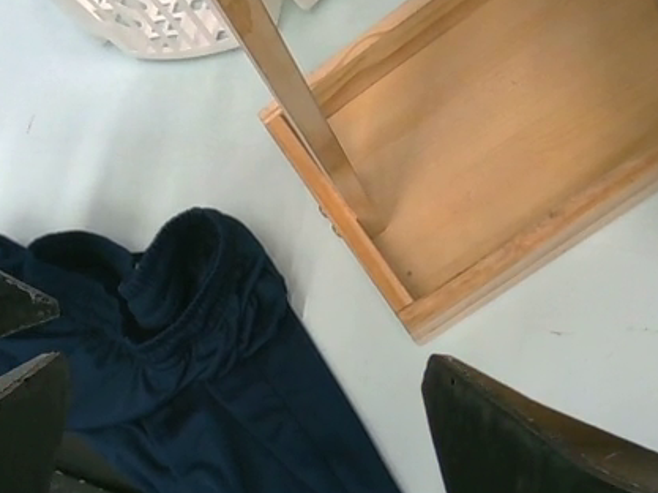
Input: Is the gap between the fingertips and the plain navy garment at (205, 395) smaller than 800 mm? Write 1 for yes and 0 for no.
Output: 1
